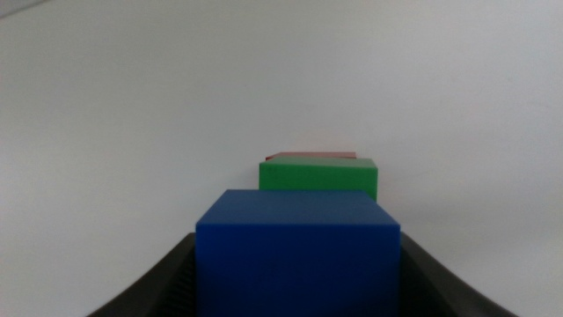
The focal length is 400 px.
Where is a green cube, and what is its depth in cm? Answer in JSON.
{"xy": [318, 180], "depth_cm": 16.7}
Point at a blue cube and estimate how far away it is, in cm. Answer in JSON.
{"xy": [297, 255], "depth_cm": 10.7}
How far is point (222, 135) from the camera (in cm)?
26.6
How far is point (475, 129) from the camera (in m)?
0.250
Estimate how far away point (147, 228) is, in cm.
27.4
